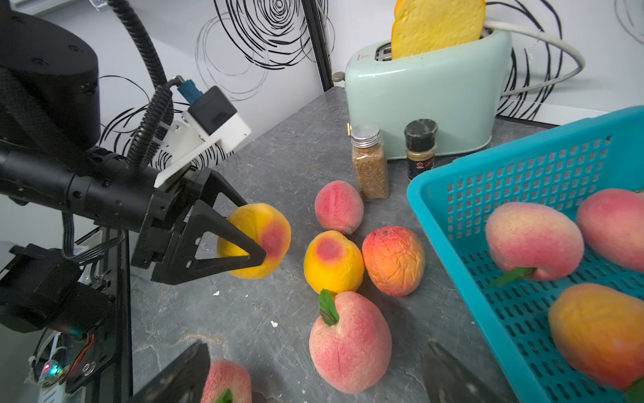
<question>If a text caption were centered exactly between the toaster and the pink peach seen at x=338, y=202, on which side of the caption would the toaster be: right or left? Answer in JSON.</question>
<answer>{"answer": "right"}</answer>
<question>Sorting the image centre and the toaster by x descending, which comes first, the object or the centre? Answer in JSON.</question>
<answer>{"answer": "the object"}</answer>
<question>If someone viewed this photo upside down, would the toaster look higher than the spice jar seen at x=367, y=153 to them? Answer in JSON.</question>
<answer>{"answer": "no"}</answer>
